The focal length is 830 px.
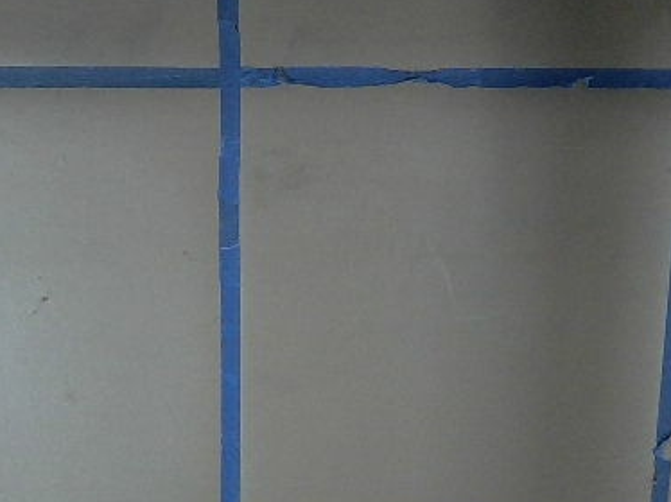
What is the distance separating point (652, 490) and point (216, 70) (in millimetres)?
334

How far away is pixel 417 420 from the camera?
452 mm

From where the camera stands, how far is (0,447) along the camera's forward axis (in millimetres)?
421

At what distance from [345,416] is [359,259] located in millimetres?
86

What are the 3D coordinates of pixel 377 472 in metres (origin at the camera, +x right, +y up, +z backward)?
(0.023, -0.121, -0.453)

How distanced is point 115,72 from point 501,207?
20.8 cm

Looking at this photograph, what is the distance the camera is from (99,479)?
43.2cm

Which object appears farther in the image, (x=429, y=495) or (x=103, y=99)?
(x=429, y=495)

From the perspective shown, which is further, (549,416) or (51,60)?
(549,416)

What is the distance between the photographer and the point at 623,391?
18.40 inches

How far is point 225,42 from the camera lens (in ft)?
1.335

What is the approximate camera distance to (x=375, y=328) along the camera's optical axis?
44.1cm

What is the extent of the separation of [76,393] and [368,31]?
0.780 feet

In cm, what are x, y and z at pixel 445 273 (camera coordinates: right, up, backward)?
(5.8, -1.2, -44.2)

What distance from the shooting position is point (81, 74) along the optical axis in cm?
39.9

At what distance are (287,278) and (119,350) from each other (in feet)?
0.312

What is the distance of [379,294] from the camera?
43.8 centimetres

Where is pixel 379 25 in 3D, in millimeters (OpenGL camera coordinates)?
(22, 112, -417)

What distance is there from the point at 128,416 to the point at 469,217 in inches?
8.14

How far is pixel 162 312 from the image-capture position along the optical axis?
42.3cm
